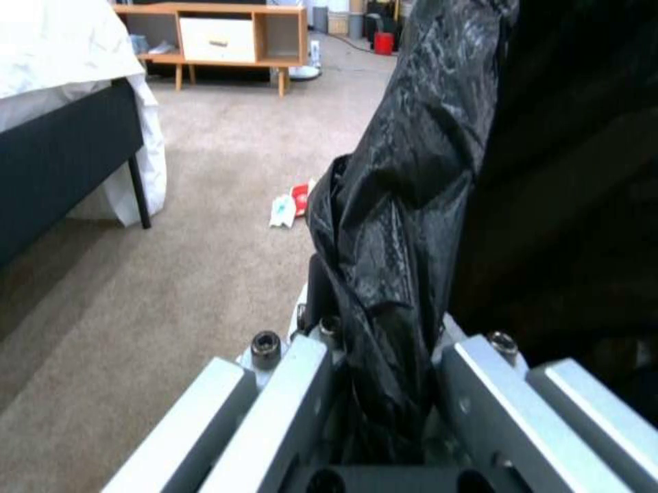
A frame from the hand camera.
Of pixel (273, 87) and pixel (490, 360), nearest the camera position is pixel (490, 360).
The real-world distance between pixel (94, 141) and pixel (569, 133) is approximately 3.1 ft.
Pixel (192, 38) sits 6.9 ft from the camera.
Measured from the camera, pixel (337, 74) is 9.1 ft away.
